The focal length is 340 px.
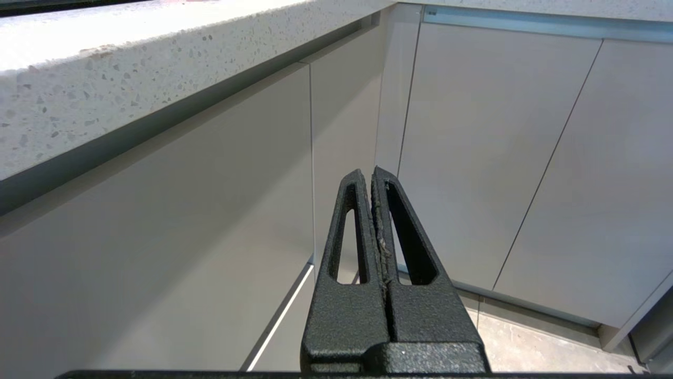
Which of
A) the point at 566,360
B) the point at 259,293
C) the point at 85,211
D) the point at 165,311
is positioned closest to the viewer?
the point at 85,211

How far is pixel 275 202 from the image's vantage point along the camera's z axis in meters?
0.426

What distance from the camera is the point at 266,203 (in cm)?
40.4

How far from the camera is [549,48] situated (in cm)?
61.8

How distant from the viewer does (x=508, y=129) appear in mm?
724

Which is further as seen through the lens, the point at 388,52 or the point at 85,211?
the point at 388,52

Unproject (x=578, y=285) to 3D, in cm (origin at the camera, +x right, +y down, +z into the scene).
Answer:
(63.1, 24.0, 86.3)

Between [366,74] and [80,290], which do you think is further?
[366,74]

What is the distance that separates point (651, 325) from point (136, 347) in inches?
45.96

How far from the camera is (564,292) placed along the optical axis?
891 mm

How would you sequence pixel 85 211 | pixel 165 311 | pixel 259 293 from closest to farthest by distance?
pixel 85 211 < pixel 165 311 < pixel 259 293

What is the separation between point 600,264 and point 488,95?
0.507m

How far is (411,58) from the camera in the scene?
2.359ft

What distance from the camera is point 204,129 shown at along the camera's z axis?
280 mm

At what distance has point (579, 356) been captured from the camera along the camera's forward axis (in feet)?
3.058

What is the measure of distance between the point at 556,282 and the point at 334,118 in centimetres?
76.9

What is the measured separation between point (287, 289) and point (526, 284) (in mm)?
731

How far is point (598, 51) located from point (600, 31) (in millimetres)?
32

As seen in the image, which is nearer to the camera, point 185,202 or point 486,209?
point 185,202

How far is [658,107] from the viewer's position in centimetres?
60.4

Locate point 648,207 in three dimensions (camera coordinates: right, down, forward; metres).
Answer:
(0.658, 0.032, 0.700)

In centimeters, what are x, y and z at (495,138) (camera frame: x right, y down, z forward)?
(35.7, -11.8, 74.6)

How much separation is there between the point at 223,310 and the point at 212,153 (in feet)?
0.586
